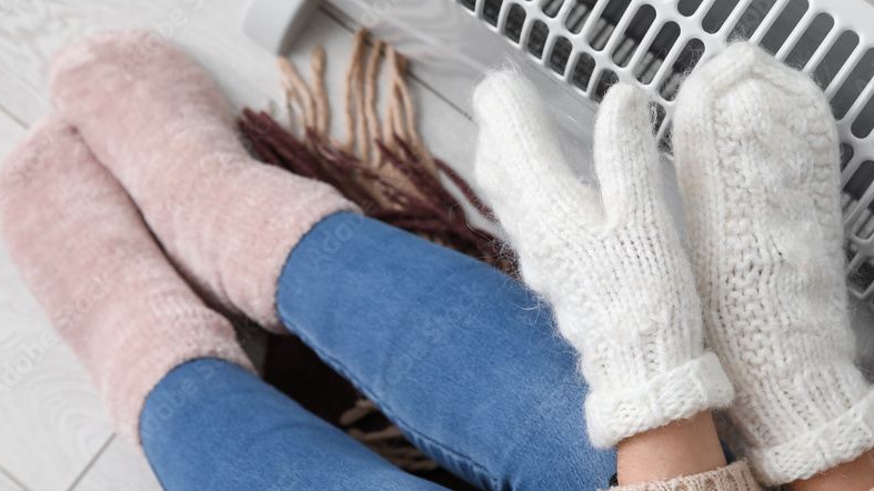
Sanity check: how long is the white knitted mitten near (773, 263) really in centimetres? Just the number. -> 23.8
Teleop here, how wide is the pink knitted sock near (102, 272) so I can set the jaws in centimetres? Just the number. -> 10.0
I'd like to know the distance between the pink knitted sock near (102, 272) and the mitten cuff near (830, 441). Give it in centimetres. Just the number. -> 55.0
